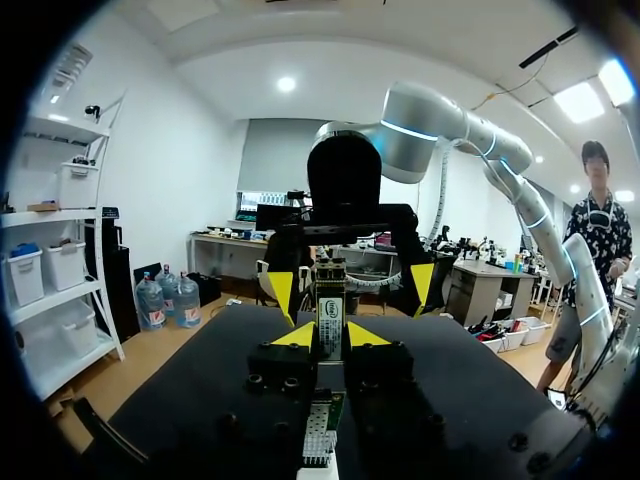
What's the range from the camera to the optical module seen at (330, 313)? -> approximately 0.11 m
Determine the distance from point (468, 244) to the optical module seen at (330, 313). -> approximately 2.25 m
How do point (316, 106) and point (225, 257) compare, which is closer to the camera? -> point (316, 106)
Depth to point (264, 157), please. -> approximately 3.02 m
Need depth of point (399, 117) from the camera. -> approximately 0.26 m
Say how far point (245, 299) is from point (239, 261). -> approximately 0.87 m
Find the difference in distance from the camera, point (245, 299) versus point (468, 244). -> approximately 0.58 m
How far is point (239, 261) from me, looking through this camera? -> approximately 3.10 m
